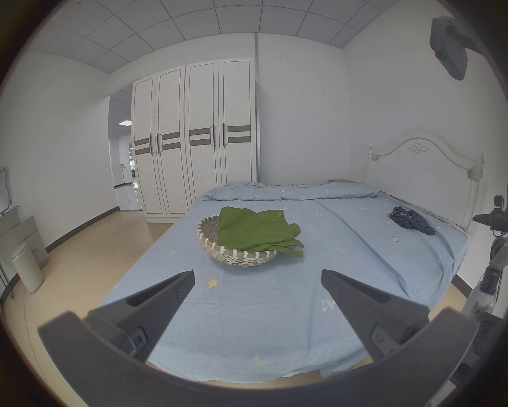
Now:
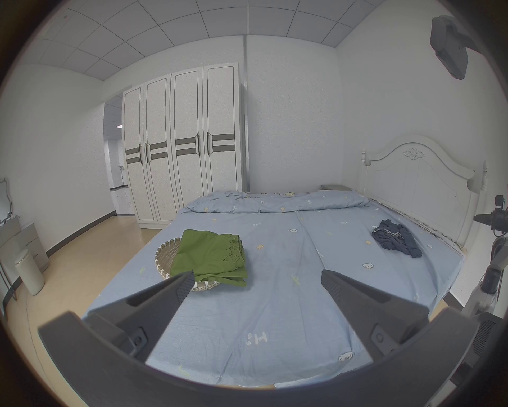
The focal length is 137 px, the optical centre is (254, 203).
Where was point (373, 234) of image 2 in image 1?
[391, 216]
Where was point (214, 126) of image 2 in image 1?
[230, 117]
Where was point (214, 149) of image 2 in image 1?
[230, 141]
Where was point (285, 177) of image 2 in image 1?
[295, 171]
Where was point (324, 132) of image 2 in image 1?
[332, 129]
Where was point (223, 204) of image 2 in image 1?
[243, 192]
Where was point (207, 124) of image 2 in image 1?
[223, 115]
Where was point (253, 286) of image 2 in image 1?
[305, 258]
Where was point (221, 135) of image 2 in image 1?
[237, 126]
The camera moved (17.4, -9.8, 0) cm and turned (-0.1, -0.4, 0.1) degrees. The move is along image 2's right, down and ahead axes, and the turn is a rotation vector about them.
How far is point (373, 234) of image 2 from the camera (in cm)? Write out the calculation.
Match in image 1: (391, 216)
Lens distortion: too large to triangulate
Depth by eye ≈ 61.3 cm
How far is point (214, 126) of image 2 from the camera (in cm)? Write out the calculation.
Match in image 1: (230, 117)
Lens distortion: too large to triangulate
Depth by eye ≈ 130.4 cm
